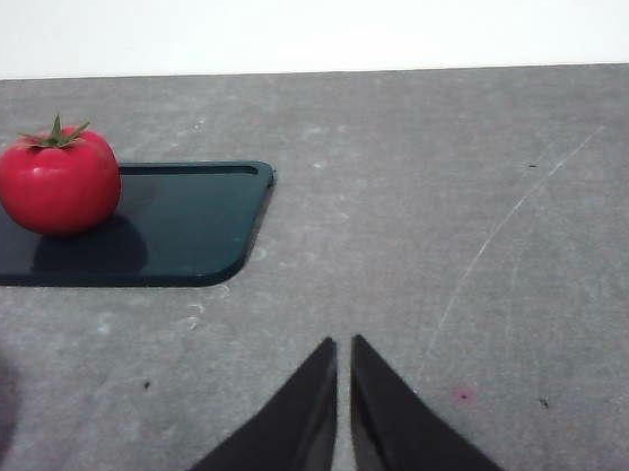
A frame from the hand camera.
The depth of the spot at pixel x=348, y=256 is 343 millimetres.
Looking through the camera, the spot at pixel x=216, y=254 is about 347 millimetres away.
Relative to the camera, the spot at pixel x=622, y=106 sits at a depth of 528 millimetres.
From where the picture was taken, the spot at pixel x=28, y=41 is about 697 millimetres away.
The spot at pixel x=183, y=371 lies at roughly 272 millimetres from the camera.
